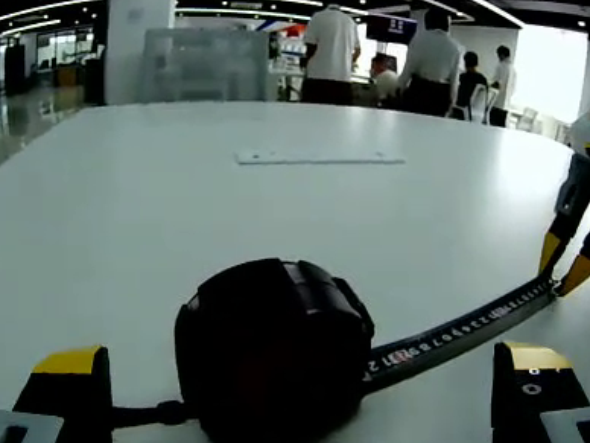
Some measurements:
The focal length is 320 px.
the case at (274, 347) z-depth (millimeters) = 111
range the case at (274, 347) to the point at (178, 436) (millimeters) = 85
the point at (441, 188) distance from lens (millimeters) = 427
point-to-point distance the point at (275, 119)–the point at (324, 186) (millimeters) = 384
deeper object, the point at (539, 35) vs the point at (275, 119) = point at (539, 35)
